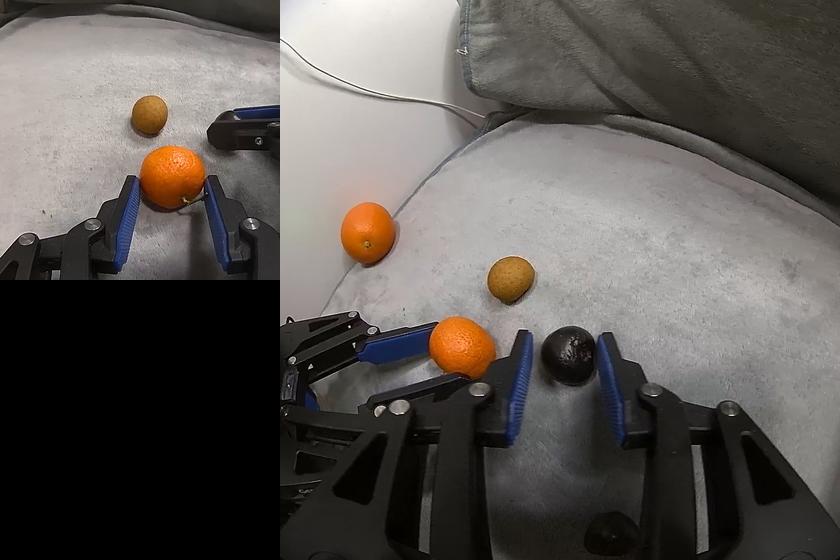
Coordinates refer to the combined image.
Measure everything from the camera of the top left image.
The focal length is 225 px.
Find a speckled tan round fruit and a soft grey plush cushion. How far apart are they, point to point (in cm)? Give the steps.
Speckled tan round fruit: at (149, 114), depth ≈ 14.6 cm
Soft grey plush cushion: at (38, 85), depth ≈ 16.1 cm
Difference across the image ≈ 10.0 cm
Depth difference = 16.1 − 14.6 = 1.5 cm
Total distance = √(difference across the image² + depth difference²) = √(10.0² + 1.5²) = 10.1 cm
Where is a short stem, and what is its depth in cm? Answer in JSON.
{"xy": [193, 200], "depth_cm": 12.0}
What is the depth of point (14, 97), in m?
0.149
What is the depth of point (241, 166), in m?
0.153
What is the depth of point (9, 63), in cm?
17.0
